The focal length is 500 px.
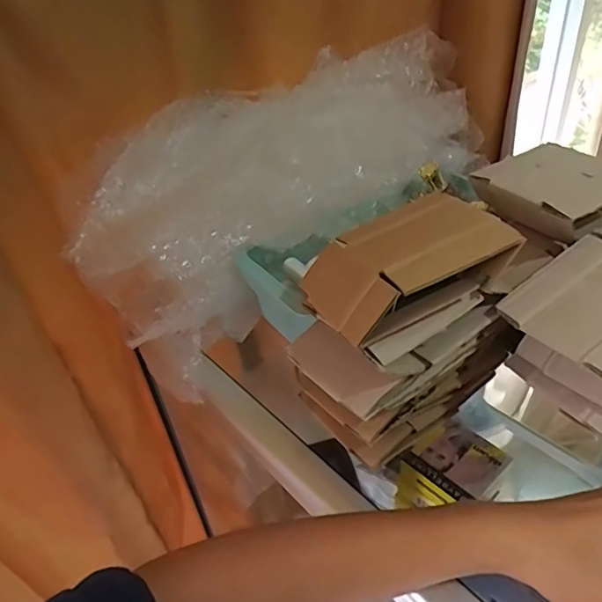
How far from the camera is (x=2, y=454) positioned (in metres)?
0.430

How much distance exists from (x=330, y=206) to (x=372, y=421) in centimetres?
25.0

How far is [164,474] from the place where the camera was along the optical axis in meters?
0.734

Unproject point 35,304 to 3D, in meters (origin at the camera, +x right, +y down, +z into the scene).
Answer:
(-0.216, 0.003, 0.409)

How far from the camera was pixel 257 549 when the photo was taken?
0.991ft

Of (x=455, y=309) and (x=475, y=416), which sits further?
(x=475, y=416)

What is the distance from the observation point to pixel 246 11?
631 millimetres

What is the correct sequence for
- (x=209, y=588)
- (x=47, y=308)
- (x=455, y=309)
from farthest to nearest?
(x=47, y=308)
(x=455, y=309)
(x=209, y=588)

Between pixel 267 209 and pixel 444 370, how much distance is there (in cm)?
22.7

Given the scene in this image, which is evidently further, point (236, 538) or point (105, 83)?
point (105, 83)

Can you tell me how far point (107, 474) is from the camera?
1.797 ft

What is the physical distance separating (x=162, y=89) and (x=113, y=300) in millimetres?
287

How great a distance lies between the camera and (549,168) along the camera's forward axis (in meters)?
0.425

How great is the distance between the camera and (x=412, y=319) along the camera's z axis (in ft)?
1.108

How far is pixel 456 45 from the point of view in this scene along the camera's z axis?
0.638m

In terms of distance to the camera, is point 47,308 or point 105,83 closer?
point 47,308

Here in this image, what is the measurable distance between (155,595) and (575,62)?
4.337ft

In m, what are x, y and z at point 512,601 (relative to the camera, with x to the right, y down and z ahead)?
(0.171, 0.243, 0.408)

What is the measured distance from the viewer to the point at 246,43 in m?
0.649

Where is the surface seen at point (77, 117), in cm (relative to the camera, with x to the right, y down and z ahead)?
(-22.9, -18.8, 51.5)

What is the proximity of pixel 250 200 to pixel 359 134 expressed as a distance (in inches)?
8.02

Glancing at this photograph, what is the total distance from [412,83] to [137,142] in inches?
13.16

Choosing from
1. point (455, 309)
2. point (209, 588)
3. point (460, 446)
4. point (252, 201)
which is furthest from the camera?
point (460, 446)
